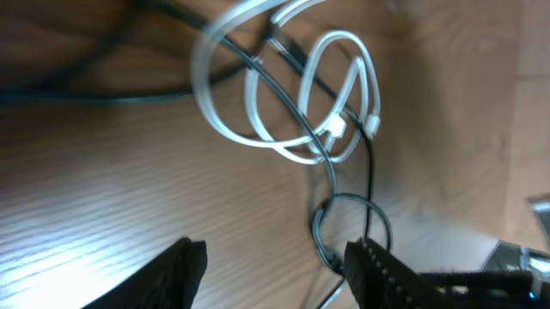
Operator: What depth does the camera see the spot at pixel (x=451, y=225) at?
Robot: I'd say 446 mm.
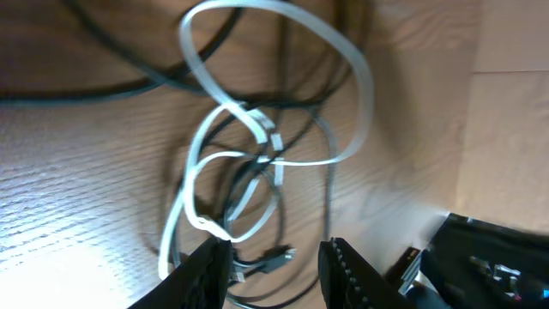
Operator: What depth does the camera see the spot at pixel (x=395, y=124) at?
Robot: I'd say 405 mm.
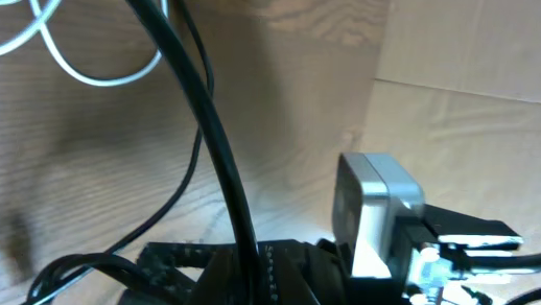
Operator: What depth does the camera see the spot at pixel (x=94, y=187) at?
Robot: I'd say 203 mm.
